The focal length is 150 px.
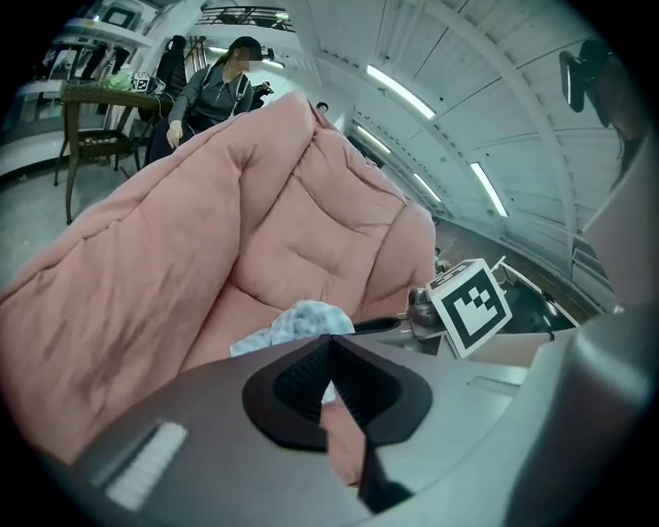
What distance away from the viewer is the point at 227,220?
0.668ft

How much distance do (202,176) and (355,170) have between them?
0.38m

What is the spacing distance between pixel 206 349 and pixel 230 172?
268mm

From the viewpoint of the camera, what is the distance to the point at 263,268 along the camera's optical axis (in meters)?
0.33

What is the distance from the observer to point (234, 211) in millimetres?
220

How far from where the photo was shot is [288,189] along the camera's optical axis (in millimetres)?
361

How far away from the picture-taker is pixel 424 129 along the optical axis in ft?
7.50

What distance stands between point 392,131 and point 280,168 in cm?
481.7

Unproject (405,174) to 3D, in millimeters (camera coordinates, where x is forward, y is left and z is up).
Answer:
(4213, -2388, 2727)

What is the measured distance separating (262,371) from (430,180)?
217.53 inches

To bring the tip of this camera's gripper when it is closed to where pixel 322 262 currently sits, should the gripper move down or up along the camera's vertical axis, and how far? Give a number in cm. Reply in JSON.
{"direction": "up", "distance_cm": 4.9}

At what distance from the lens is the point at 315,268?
0.42 meters

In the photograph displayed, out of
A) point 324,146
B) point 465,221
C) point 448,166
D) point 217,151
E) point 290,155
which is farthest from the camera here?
point 465,221

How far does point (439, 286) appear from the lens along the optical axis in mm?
136

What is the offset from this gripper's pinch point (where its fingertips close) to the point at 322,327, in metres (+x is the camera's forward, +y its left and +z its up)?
(0.040, 0.014, -0.014)

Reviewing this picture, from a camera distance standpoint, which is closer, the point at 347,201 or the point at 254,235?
the point at 254,235

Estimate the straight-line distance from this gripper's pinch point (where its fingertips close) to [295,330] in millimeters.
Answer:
68

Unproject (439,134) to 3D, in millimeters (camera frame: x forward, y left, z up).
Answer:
(2228, -2239, 2586)

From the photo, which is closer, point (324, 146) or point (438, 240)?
point (324, 146)

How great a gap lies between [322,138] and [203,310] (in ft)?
1.56

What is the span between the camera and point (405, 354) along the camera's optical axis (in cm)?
7.4

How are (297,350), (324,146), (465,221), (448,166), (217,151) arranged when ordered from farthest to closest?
(465,221)
(448,166)
(324,146)
(217,151)
(297,350)

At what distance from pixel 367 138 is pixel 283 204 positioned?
17.424 ft

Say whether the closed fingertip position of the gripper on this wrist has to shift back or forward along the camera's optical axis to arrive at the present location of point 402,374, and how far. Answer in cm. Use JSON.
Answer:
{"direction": "back", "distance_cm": 5.3}

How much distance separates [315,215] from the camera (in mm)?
410

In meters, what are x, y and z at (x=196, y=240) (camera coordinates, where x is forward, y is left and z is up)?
(0.144, 0.150, 0.024)

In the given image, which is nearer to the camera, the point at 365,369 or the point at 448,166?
the point at 365,369
